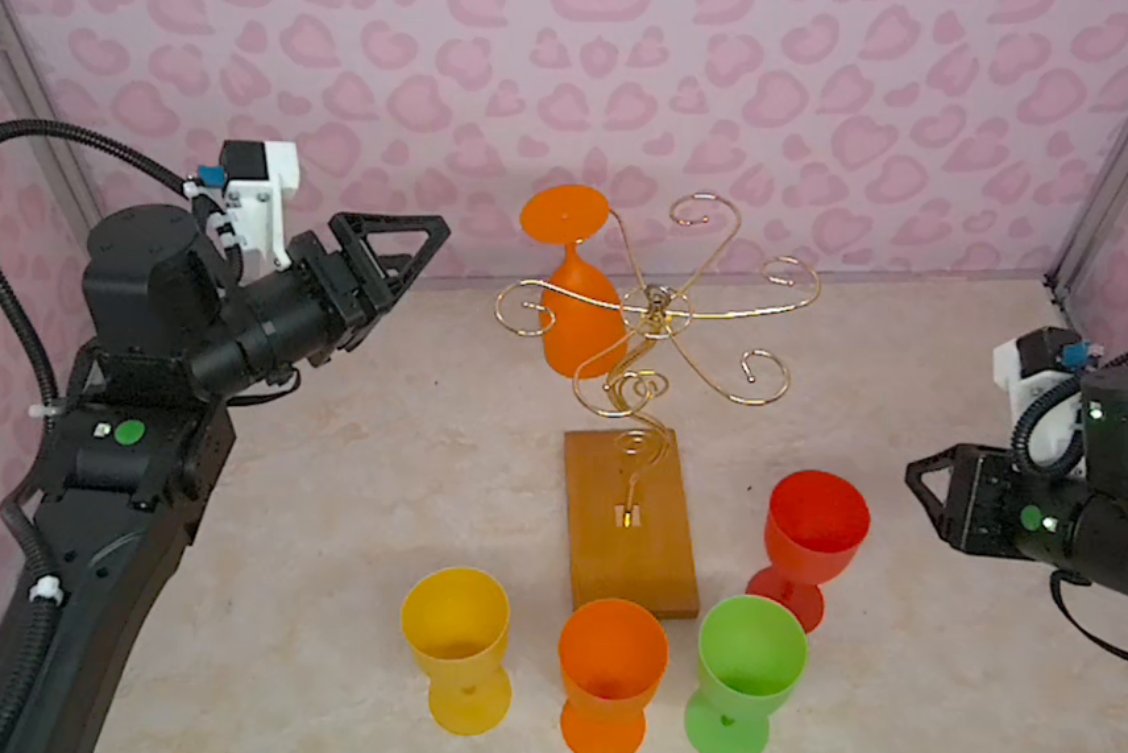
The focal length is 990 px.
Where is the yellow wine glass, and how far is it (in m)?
(457, 623), 0.836 m
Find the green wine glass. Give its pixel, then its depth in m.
(754, 656), 0.818 m
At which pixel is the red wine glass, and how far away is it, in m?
(816, 518), 0.857 m
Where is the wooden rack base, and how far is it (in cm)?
(629, 542), 99.0 cm
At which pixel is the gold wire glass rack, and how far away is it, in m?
(625, 389), 0.842 m
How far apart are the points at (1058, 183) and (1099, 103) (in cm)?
11.1
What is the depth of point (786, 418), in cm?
109.5
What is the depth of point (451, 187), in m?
1.15
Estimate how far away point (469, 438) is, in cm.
108.1
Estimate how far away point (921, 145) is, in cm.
112.0
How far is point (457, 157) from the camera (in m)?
1.12
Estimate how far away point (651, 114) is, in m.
1.09
